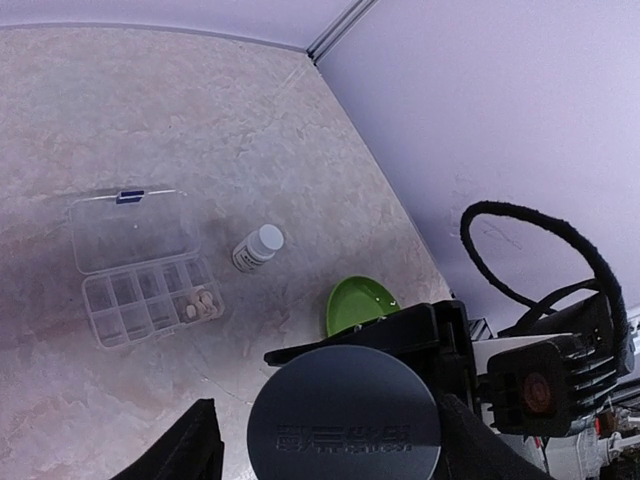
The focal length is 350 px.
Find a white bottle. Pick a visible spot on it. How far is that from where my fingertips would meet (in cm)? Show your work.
Where the fingertips would meet: pixel (325, 415), depth ≈ 9.4 cm
White bottle: pixel (265, 240), depth ≈ 34.7 cm
Forward = object depth − fingertip depth = 34.7 − 9.4 = 25.3 cm
Right of the fingertips ≈ -5.6 cm
Down from the fingertips ≈ -5.1 cm
Total distance = √(forward² + right² + down²) = √(25.3² + (-5.6)² + (-5.1)²) = 26.4 cm
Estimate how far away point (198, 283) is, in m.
0.341
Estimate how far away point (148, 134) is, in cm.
37.5
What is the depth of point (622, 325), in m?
0.092
